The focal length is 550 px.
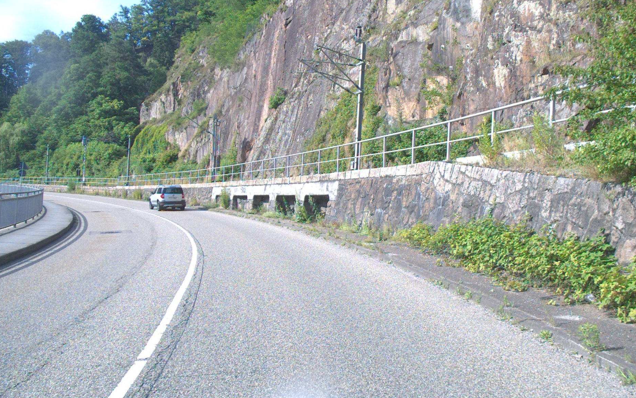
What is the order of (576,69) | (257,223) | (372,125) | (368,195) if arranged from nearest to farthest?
(576,69) → (368,195) → (257,223) → (372,125)

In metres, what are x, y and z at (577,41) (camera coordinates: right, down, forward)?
(3.41, -1.97, 7.21)

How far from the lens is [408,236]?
1471 centimetres

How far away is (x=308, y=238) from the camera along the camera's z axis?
61.0ft

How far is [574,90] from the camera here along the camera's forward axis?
7487mm

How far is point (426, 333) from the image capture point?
624 centimetres

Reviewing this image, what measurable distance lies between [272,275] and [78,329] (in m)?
4.48

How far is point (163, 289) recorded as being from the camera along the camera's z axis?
366 inches

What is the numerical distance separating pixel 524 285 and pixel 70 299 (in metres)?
6.92

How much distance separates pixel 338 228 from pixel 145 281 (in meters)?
10.9

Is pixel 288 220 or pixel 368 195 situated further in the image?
pixel 288 220

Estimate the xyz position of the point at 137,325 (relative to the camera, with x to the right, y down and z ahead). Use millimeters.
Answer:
(-2202, 1469, 6791)

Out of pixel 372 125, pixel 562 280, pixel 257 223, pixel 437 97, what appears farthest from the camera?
pixel 372 125

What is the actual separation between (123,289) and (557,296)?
685 cm

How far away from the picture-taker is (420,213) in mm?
15152

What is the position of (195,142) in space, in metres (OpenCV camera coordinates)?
(-16.03, -7.05, 72.34)

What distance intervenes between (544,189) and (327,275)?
4206 mm

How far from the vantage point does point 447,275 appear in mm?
9685

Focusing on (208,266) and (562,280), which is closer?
(562,280)

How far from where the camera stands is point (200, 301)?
8.18 metres

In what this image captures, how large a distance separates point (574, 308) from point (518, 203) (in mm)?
3489

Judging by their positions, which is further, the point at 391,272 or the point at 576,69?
the point at 391,272

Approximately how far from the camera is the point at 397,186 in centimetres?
1726
